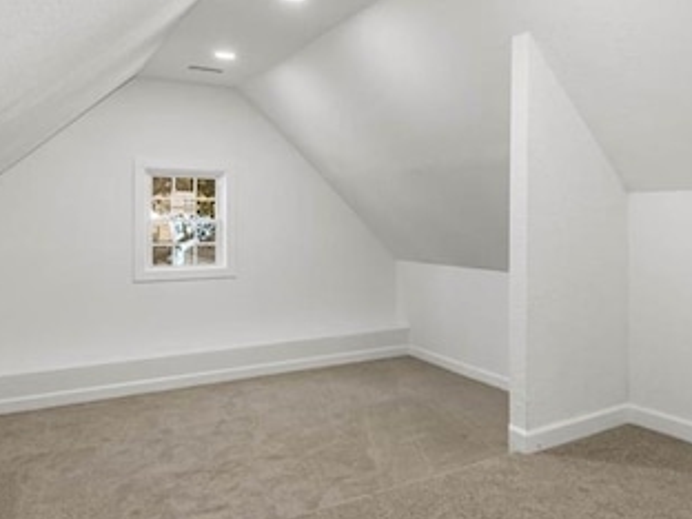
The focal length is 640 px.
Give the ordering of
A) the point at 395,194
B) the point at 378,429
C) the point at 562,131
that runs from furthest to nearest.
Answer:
1. the point at 395,194
2. the point at 378,429
3. the point at 562,131

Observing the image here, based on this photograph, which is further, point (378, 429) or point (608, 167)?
point (378, 429)

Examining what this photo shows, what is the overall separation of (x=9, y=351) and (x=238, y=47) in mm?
2796

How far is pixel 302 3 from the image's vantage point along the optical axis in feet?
11.9

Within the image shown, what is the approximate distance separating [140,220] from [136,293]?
59 cm

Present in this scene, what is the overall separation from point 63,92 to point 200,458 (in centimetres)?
211

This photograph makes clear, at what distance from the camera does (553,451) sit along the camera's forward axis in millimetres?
2999

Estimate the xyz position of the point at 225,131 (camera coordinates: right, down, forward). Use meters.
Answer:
(-1.01, -1.15, 5.90)

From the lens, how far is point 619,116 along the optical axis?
284cm

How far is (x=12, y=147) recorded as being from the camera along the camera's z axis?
3.97 m

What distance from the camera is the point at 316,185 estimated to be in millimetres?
6224

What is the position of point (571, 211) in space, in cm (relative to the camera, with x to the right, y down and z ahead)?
(113, -24, 304)

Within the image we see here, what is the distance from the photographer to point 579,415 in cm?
314

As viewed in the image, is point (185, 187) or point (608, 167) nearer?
point (608, 167)

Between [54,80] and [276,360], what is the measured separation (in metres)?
3.70

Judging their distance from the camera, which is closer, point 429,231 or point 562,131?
point 562,131

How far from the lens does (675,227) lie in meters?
3.01

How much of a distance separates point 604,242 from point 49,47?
99.8 inches

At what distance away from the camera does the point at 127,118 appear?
5.58 metres

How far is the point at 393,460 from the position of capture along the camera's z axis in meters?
3.71

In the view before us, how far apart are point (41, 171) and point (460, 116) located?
3337 millimetres

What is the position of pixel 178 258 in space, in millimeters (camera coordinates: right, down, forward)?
(-1374, -39, 5980)

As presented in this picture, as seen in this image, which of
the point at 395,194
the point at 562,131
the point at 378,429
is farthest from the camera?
the point at 395,194
